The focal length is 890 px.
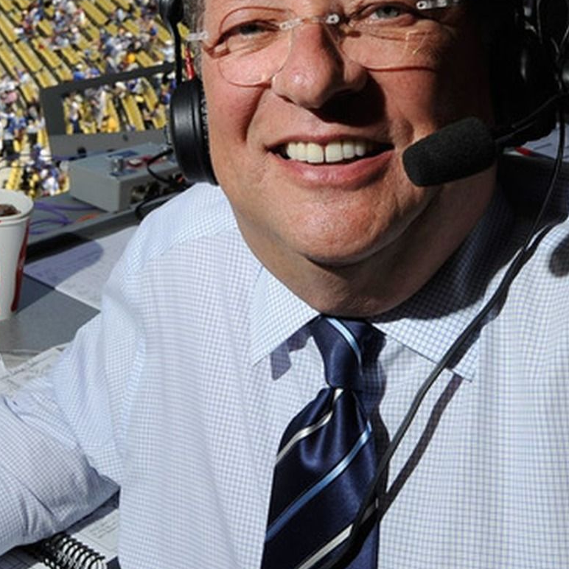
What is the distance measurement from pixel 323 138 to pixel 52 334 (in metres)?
0.64

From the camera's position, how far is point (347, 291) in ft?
1.95

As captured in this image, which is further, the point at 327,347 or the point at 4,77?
the point at 4,77

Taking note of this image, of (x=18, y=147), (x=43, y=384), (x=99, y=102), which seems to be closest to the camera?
(x=43, y=384)

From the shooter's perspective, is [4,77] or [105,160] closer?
[105,160]

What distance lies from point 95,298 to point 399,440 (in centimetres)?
69

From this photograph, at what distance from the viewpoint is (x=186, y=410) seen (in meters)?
0.73

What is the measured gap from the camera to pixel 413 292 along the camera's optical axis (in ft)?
1.99

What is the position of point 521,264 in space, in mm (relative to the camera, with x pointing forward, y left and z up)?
(603, -162, 14)

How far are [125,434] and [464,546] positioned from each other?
327mm

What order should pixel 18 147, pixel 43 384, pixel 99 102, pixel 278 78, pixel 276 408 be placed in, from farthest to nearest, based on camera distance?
pixel 18 147 > pixel 99 102 > pixel 43 384 > pixel 276 408 > pixel 278 78

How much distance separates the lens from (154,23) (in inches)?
262

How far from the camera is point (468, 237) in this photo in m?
0.61

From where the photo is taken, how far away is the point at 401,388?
0.61 m

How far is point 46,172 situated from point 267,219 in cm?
171

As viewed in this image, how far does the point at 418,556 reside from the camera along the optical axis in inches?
22.9

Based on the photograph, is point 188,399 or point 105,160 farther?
point 105,160

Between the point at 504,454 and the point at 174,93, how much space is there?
0.39 meters

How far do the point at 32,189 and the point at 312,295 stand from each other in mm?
2254

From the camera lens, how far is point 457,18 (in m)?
0.58

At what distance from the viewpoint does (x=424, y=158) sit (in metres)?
0.52

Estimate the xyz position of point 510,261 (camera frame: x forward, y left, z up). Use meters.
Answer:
(0.62, -0.16, 0.02)

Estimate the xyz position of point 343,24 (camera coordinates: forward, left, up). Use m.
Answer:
(0.56, -0.04, 0.17)
